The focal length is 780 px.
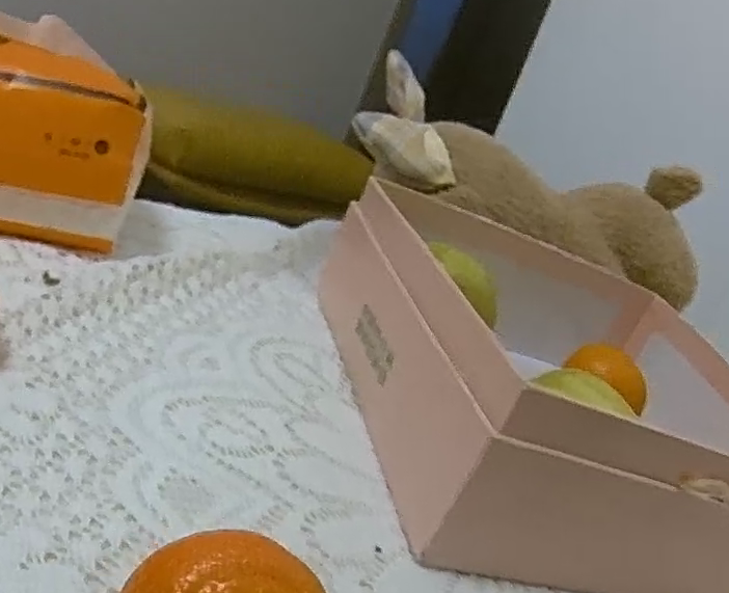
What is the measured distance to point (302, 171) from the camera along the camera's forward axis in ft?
5.154

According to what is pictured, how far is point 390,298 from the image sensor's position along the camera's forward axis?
1.009ft

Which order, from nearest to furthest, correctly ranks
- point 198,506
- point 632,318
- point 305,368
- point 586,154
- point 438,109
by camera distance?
point 198,506 → point 305,368 → point 632,318 → point 586,154 → point 438,109

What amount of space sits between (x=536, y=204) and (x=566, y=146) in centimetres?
57.2

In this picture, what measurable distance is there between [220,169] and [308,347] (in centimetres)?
117.5

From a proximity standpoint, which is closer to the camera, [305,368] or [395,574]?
[395,574]

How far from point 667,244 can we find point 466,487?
313mm

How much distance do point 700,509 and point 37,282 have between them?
262 millimetres

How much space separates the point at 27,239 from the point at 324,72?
5.823 ft

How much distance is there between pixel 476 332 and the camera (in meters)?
0.243

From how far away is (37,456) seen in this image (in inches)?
7.90

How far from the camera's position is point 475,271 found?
13.25 inches

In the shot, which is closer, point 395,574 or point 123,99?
point 395,574

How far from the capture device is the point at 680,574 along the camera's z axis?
0.261 m

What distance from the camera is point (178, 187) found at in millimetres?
1425

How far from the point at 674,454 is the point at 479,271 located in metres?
0.131

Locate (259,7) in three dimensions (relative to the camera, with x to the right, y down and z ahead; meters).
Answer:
(-0.232, -0.729, 1.840)

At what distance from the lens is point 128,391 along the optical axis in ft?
0.818

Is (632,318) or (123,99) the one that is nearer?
(123,99)

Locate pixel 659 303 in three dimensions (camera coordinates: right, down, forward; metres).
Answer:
(0.175, -0.002, 0.438)

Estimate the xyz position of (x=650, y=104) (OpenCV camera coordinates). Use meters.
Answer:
(0.339, -0.235, 0.856)

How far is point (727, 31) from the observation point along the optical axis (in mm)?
767

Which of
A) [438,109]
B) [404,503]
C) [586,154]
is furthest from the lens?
[438,109]
